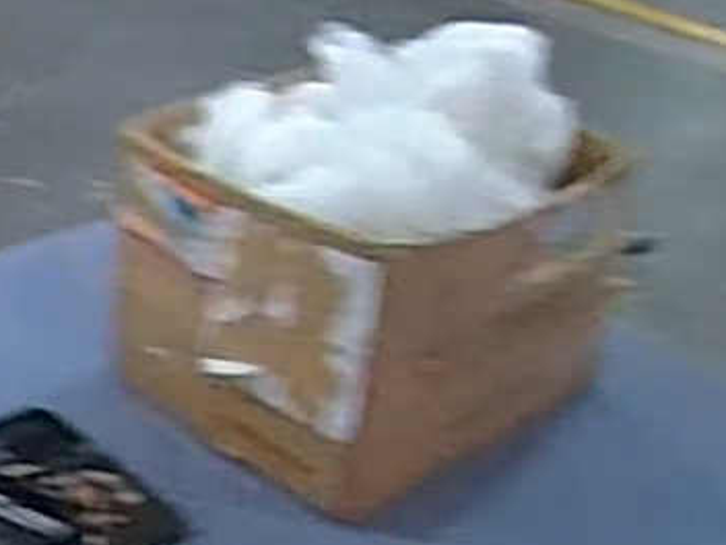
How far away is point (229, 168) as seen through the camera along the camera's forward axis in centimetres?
104.4

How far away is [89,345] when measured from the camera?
44.48 inches

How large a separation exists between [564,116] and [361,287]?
10.17 inches

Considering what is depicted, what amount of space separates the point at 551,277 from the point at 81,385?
32.7 cm

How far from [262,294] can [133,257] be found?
11.4 centimetres

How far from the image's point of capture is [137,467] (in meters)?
1.00

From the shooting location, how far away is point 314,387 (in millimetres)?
995

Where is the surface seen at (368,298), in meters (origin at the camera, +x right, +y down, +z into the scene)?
(0.003, 0.016, 0.966)

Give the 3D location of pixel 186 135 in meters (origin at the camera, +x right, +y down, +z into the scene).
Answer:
(-0.122, -0.095, 1.094)

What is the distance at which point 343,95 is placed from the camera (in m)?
1.07

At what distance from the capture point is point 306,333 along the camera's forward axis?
0.99m

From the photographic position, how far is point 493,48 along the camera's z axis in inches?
41.19

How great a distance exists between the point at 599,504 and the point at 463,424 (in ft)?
0.34

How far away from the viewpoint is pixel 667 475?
3.544 feet

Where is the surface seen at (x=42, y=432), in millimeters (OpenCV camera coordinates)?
(-211, 106, 1037)

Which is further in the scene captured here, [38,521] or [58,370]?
[58,370]

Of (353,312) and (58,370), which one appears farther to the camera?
(58,370)

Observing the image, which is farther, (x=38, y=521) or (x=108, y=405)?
(x=108, y=405)

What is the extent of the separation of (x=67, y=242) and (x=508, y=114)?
485 mm

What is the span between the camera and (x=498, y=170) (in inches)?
38.92

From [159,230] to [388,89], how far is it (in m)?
0.18
